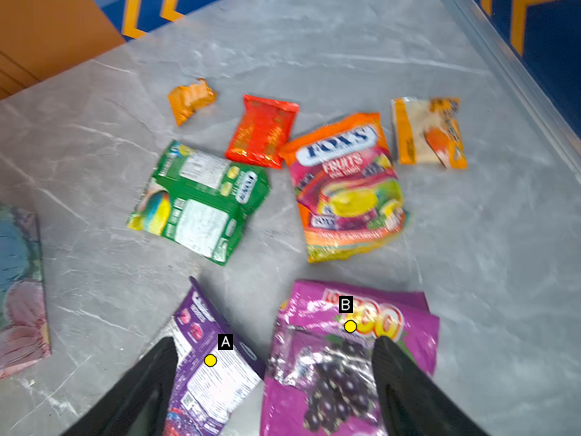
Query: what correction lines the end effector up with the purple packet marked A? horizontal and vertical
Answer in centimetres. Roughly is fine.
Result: 7 cm left and 17 cm down
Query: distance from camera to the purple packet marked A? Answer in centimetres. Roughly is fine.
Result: About 27 cm
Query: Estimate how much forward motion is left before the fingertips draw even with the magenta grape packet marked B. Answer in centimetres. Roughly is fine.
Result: About 10 cm
